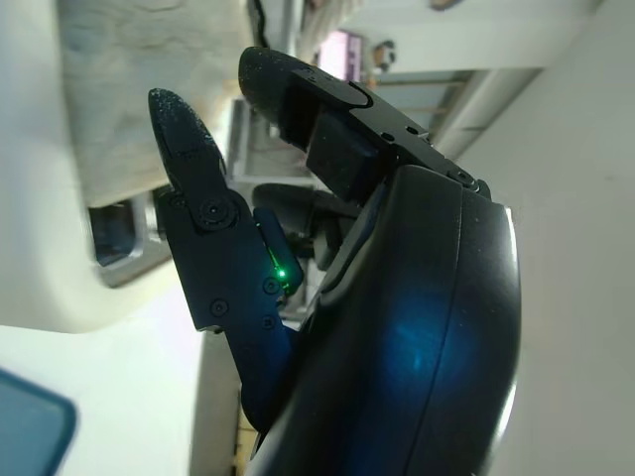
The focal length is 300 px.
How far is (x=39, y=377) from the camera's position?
266mm

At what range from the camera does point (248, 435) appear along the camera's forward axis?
286.3cm

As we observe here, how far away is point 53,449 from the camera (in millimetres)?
276

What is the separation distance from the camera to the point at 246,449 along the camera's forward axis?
2.826 meters
